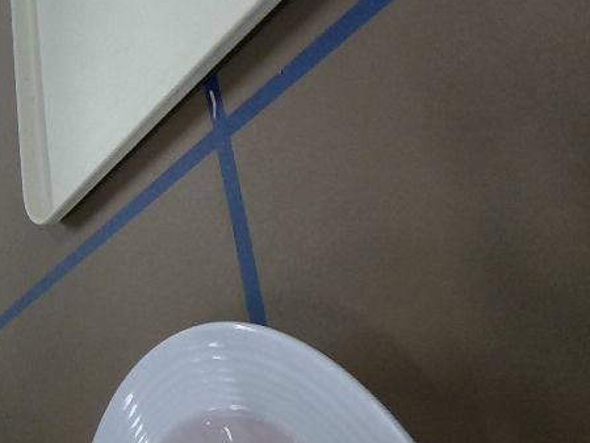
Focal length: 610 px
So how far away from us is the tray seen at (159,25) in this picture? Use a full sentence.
The camera is separated from the tray seen at (159,25) by 328mm.
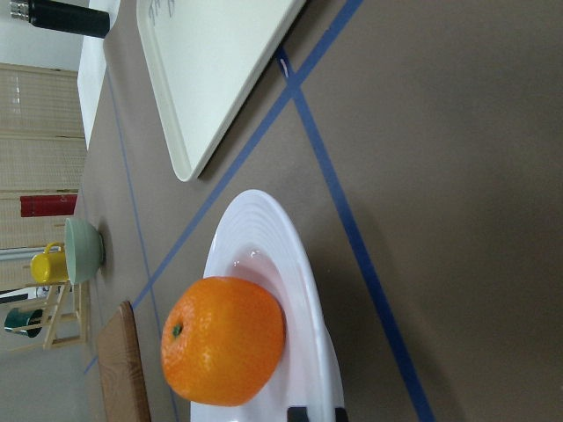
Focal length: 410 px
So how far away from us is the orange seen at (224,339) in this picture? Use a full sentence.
The camera is separated from the orange seen at (224,339) by 188mm.
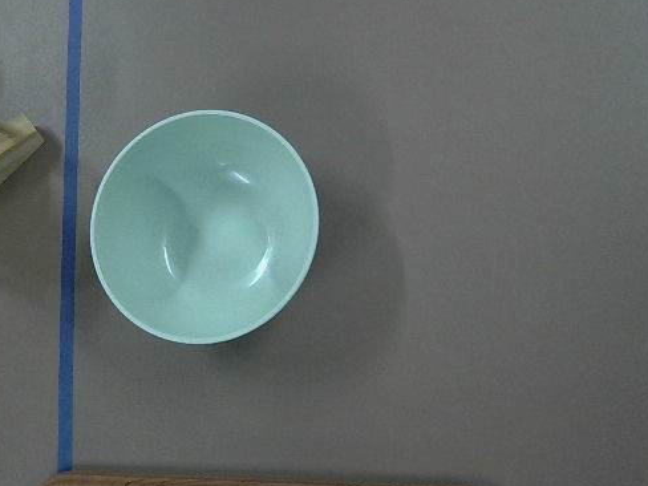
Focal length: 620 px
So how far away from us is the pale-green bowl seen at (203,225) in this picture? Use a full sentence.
The camera is separated from the pale-green bowl seen at (203,225) by 400mm.
